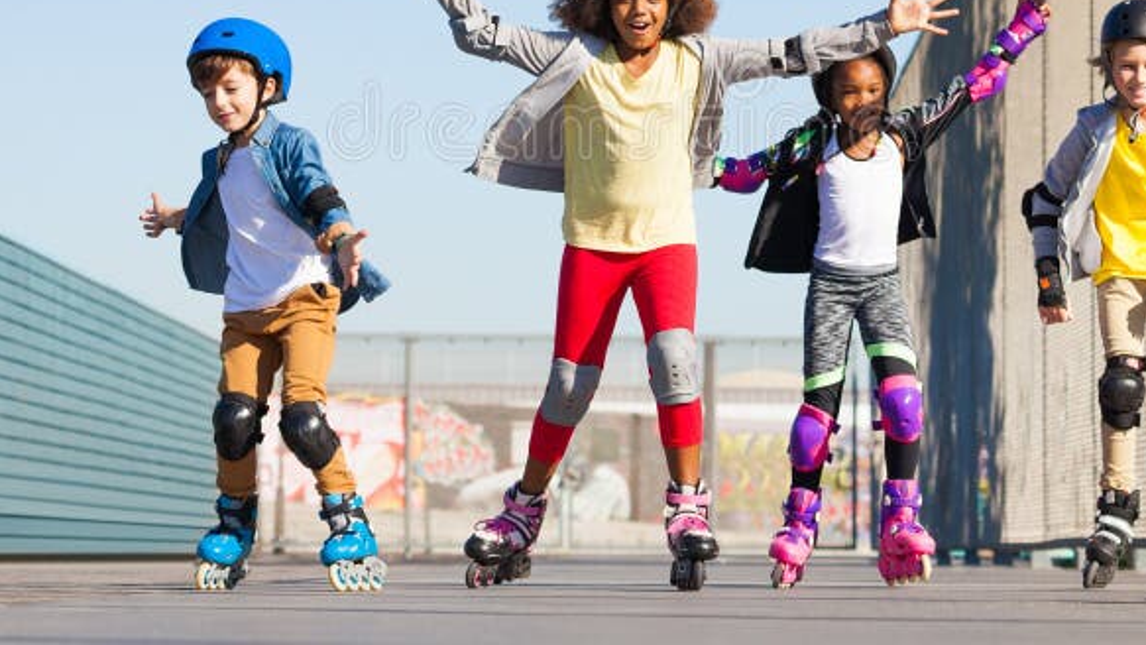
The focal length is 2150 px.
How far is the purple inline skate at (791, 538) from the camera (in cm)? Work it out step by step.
Edge pixels: (812, 490), (776, 589)
True size ≈ 31.0 cm
Size in pixels = √((812 − 776)² + (589 − 490)²) = 105 px
Distance from the camera = focal length × true size ÷ size in pixels = 2150 × 31.0 ÷ 105 = 634.8 cm
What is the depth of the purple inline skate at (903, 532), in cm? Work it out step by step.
Edge pixels: (905, 480), (905, 584)
True size ≈ 31.8 cm
Size in pixels = 584 − 480 = 104 px
Distance from the camera = focal length × true size ÷ size in pixels = 2150 × 31.8 ÷ 104 = 657.4 cm
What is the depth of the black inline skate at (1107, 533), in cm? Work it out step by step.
Edge pixels: (1120, 490), (1098, 588)
True size ≈ 28.7 cm
Size in pixels = √((1120 − 1098)² + (588 − 490)²) = 100 px
Distance from the camera = focal length × true size ÷ size in pixels = 2150 × 28.7 ÷ 100 = 617.0 cm
